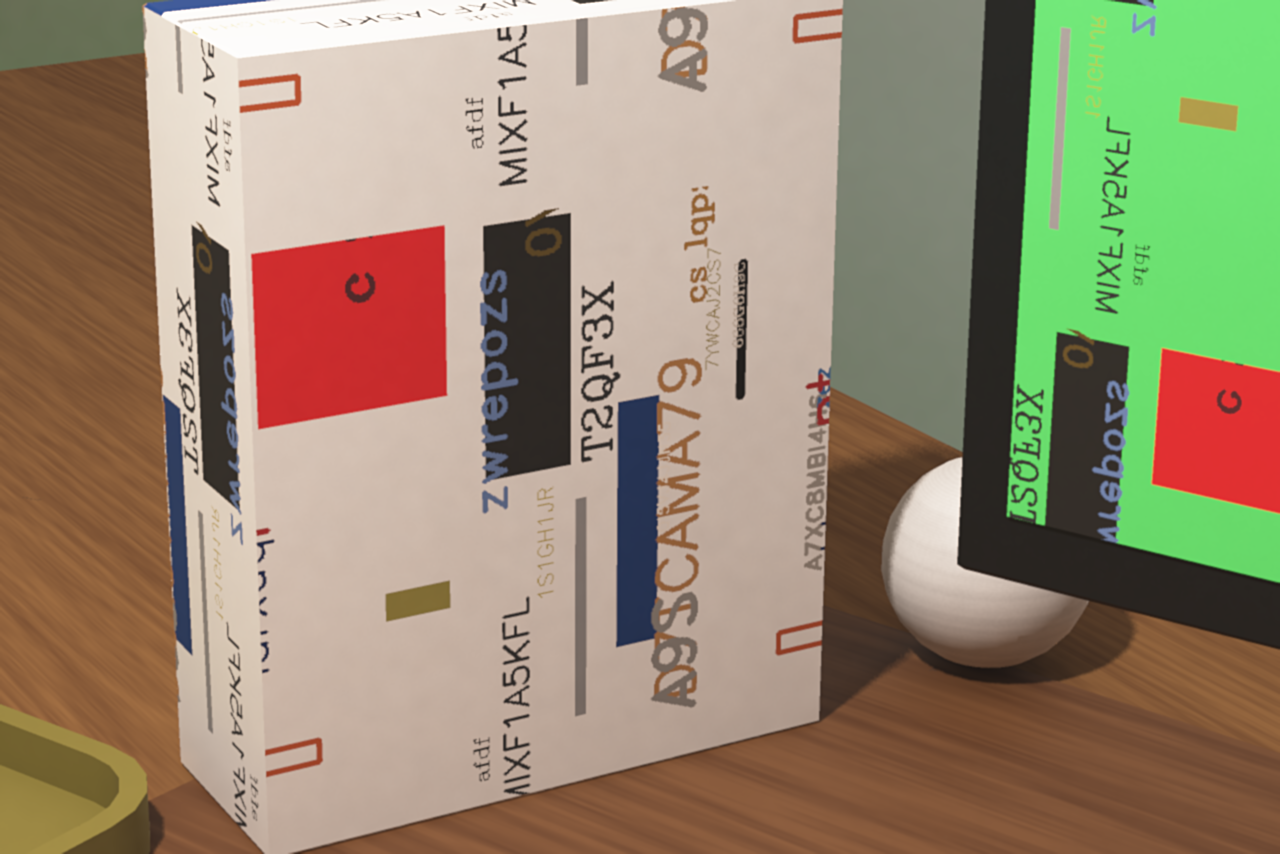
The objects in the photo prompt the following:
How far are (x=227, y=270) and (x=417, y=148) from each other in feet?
0.162

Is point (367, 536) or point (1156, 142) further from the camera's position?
point (367, 536)

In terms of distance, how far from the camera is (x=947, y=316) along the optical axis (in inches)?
52.38

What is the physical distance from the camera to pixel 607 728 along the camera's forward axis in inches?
28.58

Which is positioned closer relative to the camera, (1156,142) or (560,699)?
(1156,142)

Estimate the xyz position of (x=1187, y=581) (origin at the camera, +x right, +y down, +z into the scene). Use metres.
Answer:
(0.087, 0.025, 0.471)

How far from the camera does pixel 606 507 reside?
0.705m

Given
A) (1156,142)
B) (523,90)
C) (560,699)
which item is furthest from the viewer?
(560,699)

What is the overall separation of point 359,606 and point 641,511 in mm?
75

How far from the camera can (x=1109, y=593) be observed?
1.574 feet

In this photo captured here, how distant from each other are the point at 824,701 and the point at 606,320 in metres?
0.139

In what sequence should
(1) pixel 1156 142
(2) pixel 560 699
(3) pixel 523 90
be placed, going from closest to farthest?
(1) pixel 1156 142
(3) pixel 523 90
(2) pixel 560 699

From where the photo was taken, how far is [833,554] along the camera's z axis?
0.864 metres

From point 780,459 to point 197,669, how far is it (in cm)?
15.1

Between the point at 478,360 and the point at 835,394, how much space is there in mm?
335

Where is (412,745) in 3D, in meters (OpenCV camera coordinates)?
(-0.054, 0.075, 0.699)

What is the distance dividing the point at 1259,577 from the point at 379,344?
0.835 ft

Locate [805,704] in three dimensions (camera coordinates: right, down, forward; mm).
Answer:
(42, 71, 755)

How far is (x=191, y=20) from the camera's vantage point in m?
0.651

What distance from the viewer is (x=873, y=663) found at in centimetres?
79.4

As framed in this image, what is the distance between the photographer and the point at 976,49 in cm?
127.8

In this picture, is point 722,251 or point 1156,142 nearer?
point 1156,142

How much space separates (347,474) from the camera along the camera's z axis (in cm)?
66.7
